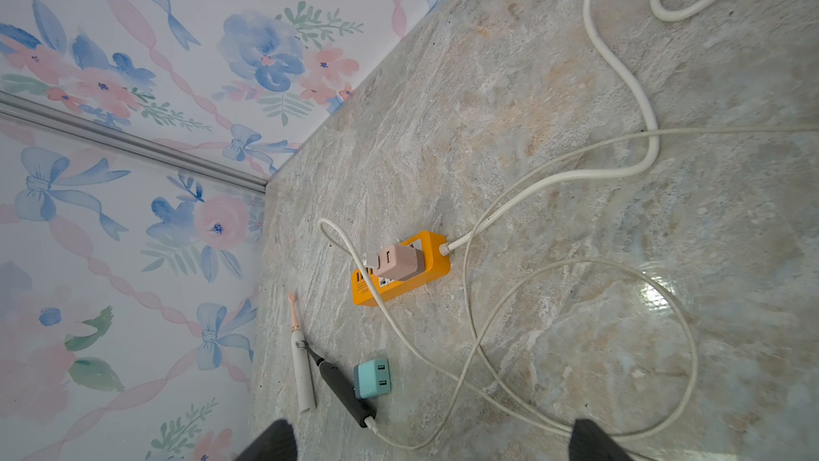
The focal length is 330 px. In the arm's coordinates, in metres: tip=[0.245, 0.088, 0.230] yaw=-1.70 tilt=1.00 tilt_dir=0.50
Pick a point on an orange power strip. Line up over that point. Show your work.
Orange power strip: pixel (426, 242)
Spot straight below the gripper: (629, 386)
Error right in the image ~ -0.188 m
Error up in the image ~ 0.139 m
Image right, in the arm's axes = (cos(yaw), sin(yaw)) = (cos(-1.70), sin(-1.70)) = (-0.129, -0.992)
Image up, in the arm's axes = (-sin(yaw), cos(yaw)) = (0.992, -0.129)
Move = error right * image right + error up * image up = -0.188 * (-0.129, -0.992) + 0.139 * (0.992, -0.129) = (0.162, 0.169) m
New position = tip + move = (0.245, 0.088) + (0.162, 0.169) = (0.407, 0.257) m
Length of the move = sqrt(0.162**2 + 0.169**2) = 0.234 m
Lined up already (within 0.02 m)? 0.234 >= 0.02, so no
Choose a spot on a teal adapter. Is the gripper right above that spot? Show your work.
Teal adapter: pixel (371, 374)
Spot straight below the gripper: (629, 386)
Error right in the image ~ -0.291 m
Error up in the image ~ -0.004 m
Image right, in the arm's axes = (cos(yaw), sin(yaw)) = (cos(-1.70), sin(-1.70)) = (-0.129, -0.992)
Image up, in the arm's axes = (-sin(yaw), cos(yaw)) = (0.992, -0.129)
Move = error right * image right + error up * image up = -0.291 * (-0.129, -0.992) + (-0.004) * (0.992, -0.129) = (0.034, 0.289) m
New position = tip + move = (0.245, 0.088) + (0.034, 0.289) = (0.279, 0.377) m
Length of the move = sqrt(0.034**2 + 0.289**2) = 0.291 m
Lined up (within 0.02 m)? 0.291 >= 0.02, so no
